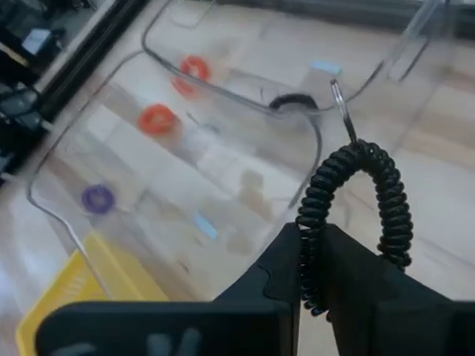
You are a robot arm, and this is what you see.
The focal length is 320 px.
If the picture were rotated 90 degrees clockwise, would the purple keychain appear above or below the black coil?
Above
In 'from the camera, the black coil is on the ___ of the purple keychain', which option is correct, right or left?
Right
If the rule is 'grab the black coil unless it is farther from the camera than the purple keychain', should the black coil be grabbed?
Yes
